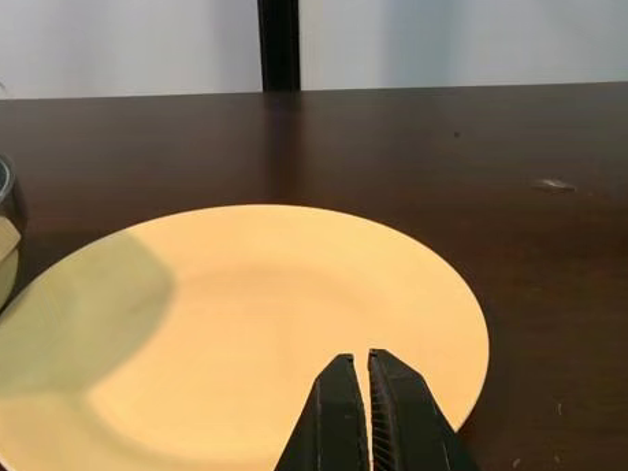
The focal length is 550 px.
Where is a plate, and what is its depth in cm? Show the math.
Location: (144, 379)
Edges: (7, 470), (435, 254)
Size in the image = √((435 − 7)² + (470 − 254)²) = 479 px
Real size ≈ 20.7 cm
Depth = focal length × real size ÷ size in the image = 550 × 20.7 ÷ 479 = 23.8 cm
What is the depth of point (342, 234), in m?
0.31
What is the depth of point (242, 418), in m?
0.22
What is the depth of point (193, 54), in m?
0.72
